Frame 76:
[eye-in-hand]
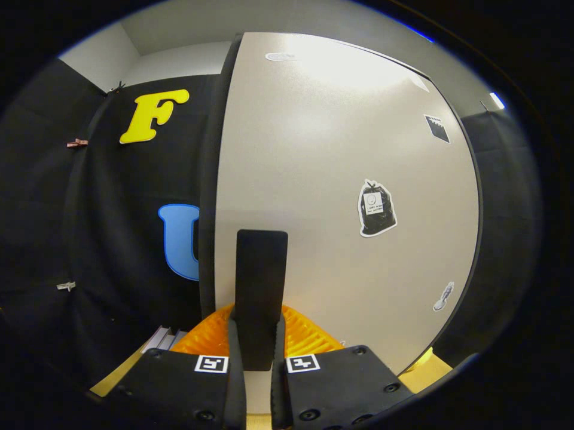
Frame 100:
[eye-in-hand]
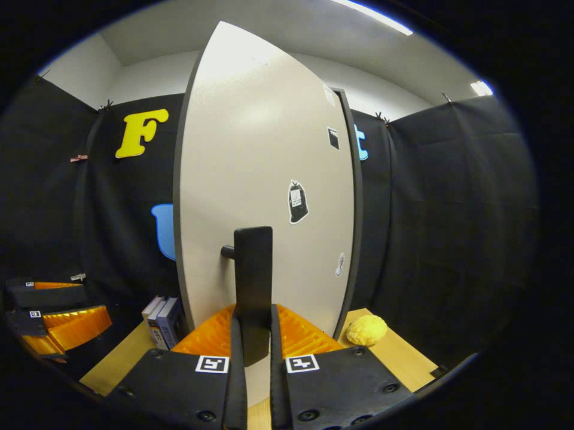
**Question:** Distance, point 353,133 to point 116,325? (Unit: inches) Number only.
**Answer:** 54.3

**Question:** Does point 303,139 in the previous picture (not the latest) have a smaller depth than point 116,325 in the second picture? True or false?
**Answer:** True

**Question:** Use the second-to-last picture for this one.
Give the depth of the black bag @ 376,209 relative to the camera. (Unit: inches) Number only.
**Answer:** 6.0

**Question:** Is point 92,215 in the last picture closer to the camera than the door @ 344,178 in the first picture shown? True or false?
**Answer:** False

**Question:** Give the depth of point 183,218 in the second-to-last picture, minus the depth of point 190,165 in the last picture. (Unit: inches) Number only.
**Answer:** 16.6

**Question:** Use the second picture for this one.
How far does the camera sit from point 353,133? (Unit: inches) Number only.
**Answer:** 14.9

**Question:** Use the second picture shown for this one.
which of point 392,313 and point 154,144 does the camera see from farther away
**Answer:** point 392,313

